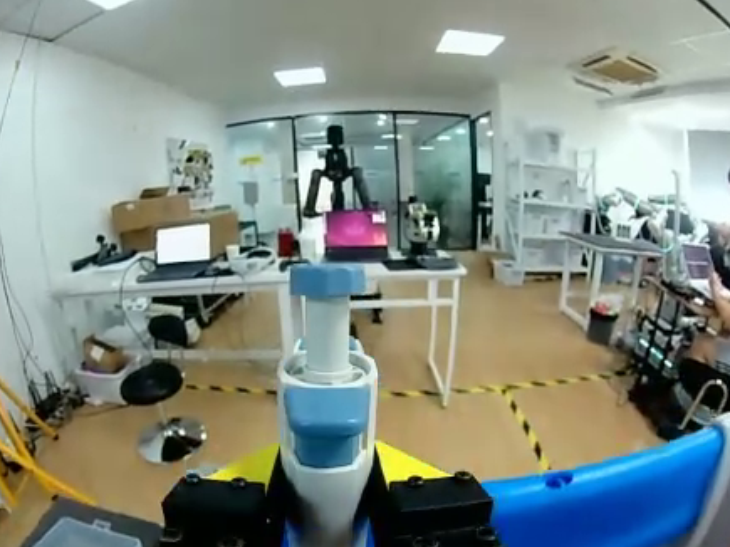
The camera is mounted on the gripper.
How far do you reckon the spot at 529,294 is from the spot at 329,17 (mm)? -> ~3300 millimetres
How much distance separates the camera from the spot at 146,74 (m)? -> ~2.840 metres
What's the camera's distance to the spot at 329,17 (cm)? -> ~246.9 centimetres
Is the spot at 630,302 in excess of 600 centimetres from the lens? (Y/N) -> N
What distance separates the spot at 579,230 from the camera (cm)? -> ~417.5 centimetres
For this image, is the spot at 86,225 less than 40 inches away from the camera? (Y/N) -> N
